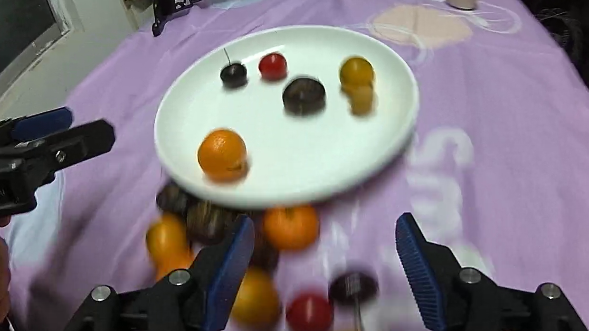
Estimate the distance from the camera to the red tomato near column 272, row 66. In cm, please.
30.8 centimetres
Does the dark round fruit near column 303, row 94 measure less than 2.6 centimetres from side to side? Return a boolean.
false
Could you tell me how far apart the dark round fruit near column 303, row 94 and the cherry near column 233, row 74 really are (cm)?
9.6 centimetres
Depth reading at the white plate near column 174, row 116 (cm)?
27.4 centimetres
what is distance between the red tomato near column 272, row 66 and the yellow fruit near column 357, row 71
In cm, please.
9.5 centimetres
